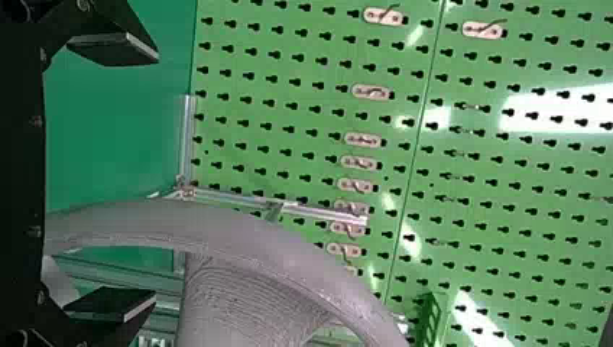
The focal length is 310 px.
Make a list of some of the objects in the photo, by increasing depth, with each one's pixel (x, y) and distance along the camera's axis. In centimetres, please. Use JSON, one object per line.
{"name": "green perforated pegboard", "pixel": [476, 135], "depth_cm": 66.2}
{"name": "metal bracket rail", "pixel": [188, 193], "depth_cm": 67.5}
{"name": "green metal bracket", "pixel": [428, 330], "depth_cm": 68.1}

